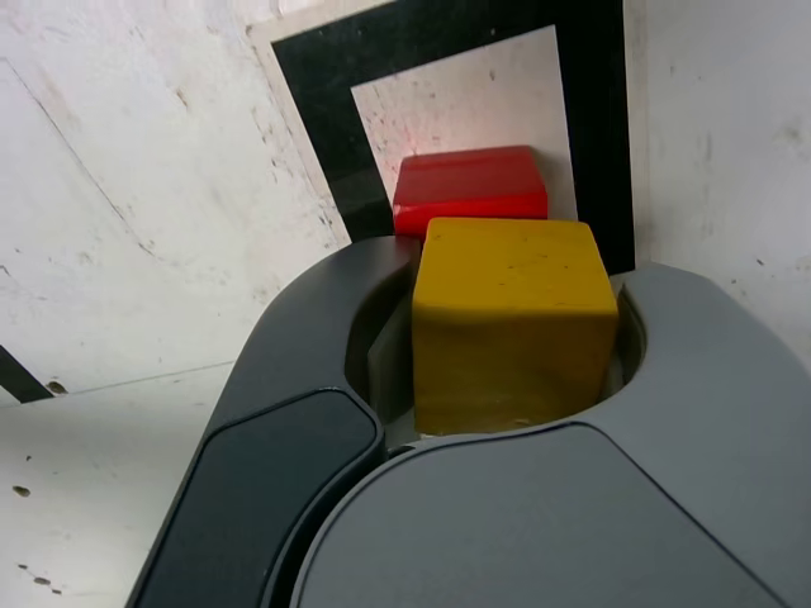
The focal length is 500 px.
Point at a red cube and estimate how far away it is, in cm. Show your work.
Pixel: (469, 190)
Edges: (393, 201), (541, 176)
Size in the image = √((541 − 393)² + (201 − 176)²) = 150 px
True size ≈ 4.1 cm
Depth = focal length × true size ÷ size in the image = 500 × 4.1 ÷ 150 = 13.7 cm
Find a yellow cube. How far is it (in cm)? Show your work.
Pixel: (513, 323)
Edges: (412, 326), (616, 326)
Size in the image = 616 − 412 = 204 px
True size ≈ 3.9 cm
Depth = focal length × true size ÷ size in the image = 500 × 3.9 ÷ 204 = 9.6 cm
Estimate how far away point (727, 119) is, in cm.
14.9
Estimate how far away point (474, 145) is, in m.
0.157
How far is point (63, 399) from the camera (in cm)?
23.9
